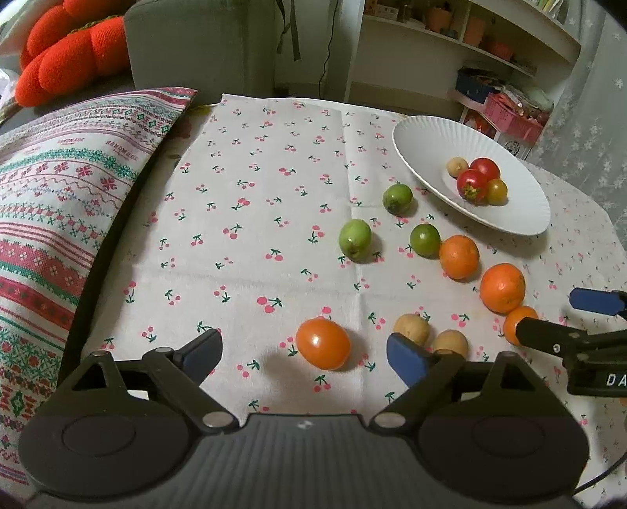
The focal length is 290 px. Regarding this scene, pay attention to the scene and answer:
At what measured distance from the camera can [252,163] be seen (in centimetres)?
29.8

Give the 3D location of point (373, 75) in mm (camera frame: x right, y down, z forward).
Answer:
(312, -874, 1086)

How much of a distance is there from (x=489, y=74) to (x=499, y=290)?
135.1cm

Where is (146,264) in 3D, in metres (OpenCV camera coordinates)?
(-0.130, -0.003, 0.215)

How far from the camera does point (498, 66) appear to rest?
93.6cm

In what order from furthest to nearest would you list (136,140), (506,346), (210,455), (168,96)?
(168,96) > (136,140) > (506,346) > (210,455)

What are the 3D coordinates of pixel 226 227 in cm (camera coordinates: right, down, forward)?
(-6.7, -3.5, 24.2)

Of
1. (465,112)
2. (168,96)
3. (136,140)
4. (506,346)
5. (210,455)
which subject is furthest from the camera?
(465,112)

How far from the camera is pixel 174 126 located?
33.9 cm

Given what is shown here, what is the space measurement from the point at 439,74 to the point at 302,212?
4.434ft

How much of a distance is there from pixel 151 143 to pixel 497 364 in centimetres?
34.0

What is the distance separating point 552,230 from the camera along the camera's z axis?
0.979ft

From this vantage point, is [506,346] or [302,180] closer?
[506,346]

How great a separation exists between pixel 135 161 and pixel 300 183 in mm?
170

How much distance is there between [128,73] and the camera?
1.178ft

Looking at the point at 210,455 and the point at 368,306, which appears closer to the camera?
the point at 210,455

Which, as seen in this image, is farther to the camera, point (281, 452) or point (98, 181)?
point (98, 181)

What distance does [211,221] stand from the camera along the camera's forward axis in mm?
245

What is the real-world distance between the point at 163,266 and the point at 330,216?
0.150 m

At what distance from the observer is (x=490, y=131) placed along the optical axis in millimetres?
990

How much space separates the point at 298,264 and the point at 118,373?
168 mm

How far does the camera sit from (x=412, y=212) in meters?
0.274

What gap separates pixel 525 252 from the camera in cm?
26.4
